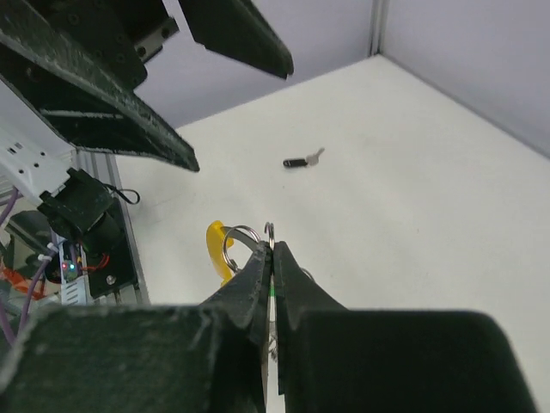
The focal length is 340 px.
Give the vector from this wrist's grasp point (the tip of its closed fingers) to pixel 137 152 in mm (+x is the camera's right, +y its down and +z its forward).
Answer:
(-64, -44, 8)

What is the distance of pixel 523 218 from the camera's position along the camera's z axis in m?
0.51

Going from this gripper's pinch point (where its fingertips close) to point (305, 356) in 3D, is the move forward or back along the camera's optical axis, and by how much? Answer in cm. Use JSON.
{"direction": "back", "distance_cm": 11.6}

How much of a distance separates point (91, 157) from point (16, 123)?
14.4 cm

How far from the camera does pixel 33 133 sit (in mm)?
689

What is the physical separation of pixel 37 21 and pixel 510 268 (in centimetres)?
55.8

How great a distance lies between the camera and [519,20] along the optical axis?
562 millimetres

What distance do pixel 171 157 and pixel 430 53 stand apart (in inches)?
31.66

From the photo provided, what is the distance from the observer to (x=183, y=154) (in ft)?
0.45

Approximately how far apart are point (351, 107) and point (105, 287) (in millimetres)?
599

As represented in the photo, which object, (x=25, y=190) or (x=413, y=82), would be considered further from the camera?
(x=413, y=82)

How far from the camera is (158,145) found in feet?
0.46

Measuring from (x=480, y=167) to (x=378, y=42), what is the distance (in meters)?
0.50

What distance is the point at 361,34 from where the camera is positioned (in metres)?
0.88

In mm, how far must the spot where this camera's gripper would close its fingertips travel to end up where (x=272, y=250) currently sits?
19

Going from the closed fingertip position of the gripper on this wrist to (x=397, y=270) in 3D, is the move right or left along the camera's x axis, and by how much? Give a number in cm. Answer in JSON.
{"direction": "right", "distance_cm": 17.5}

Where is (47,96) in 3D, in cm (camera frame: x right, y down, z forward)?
(-10.4, -5.1, 15.1)

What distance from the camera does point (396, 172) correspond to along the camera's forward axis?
60.1 cm

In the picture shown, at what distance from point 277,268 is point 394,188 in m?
0.52

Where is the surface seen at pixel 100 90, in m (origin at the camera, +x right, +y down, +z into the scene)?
(-0.068, -0.046, 0.129)

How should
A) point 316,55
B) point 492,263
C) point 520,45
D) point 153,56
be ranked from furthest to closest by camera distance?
point 316,55
point 520,45
point 492,263
point 153,56

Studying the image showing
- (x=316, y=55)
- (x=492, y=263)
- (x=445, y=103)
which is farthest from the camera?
(x=316, y=55)

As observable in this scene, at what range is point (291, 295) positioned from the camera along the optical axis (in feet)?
0.28

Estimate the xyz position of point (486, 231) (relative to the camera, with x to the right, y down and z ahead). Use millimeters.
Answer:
(320, 34, 504)

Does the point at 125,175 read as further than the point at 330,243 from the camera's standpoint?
Yes

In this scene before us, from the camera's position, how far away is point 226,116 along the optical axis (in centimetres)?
76.9
